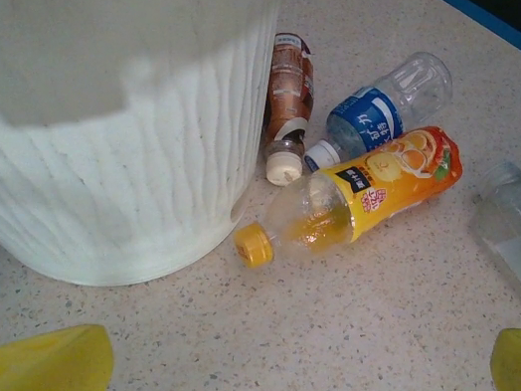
Q: Which sideways nudge to the brown-labelled bottle @ [286, 87] is the risky one with the blue-labelled bottle @ [384, 111] nearby, right or left from the camera's view?
A: Right.
Q: If you flipped this picture across its vertical axis, on which side of the brown-labelled bottle @ [286, 87] would the blue-labelled bottle @ [384, 111] be: left or right?
A: Left.
Q: To slide the orange-labelled bottle @ [359, 200] to the horizontal centre of the photo, which way should it move, right or left?
A: Left.
Q: Drag the bin @ [116, 167] horizontally toward the nearest side edge of the frame. Which of its sides is at the front, right or left?
A: Left.
Q: Gripper shoves the orange-labelled bottle @ [359, 200] sideways, camera view: which way does it go, right or left?
A: Right.
